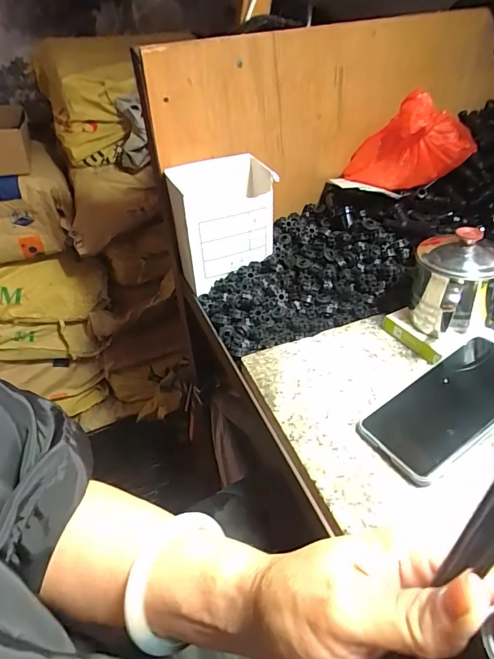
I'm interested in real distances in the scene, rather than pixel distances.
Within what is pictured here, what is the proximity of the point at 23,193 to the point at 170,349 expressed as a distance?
1.918 feet

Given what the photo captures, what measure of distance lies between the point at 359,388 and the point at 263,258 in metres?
0.241

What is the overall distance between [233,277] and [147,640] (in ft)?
1.348

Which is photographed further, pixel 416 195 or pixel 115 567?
pixel 416 195

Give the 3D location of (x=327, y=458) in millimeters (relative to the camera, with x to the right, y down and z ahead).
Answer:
(66, 107, 350)

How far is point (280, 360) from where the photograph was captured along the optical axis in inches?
17.65

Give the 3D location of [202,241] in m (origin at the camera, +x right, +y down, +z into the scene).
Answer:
(-0.055, -0.109, 0.522)

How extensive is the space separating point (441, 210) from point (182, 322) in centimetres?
81.5

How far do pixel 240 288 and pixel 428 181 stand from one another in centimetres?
30.7

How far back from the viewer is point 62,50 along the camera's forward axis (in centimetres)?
108.1

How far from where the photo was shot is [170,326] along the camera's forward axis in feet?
4.083

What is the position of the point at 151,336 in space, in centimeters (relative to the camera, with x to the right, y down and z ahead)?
(-28.1, 2.0, 124.3)

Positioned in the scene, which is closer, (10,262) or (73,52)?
(10,262)

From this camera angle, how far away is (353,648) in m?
0.148

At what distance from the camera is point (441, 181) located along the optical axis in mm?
613

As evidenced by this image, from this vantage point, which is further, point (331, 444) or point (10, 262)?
point (10, 262)

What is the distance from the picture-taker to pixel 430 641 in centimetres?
13.4

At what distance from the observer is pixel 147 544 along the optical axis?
0.238m

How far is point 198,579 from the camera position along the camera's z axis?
20.8 centimetres

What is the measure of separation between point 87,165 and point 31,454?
0.865m

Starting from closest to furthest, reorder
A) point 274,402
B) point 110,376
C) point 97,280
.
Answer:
point 274,402 → point 97,280 → point 110,376

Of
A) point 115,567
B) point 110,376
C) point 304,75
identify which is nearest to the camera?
point 115,567

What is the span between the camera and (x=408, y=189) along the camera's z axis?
59.9cm
